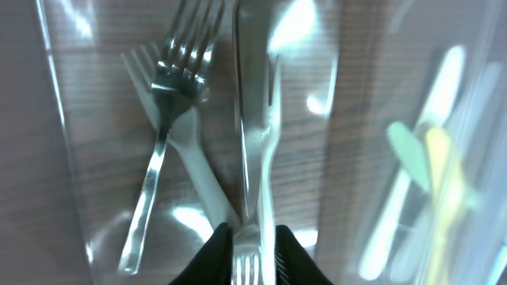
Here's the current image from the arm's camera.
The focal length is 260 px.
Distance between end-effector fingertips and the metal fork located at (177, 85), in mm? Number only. 98
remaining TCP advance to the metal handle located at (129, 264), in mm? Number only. 56
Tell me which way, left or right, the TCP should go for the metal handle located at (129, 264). left
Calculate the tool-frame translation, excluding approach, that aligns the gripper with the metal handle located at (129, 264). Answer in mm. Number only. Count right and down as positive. -89, 87
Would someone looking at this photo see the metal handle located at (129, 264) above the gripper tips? no
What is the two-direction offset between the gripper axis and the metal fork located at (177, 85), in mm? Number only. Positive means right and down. -45, -36
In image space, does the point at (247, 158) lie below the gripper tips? no
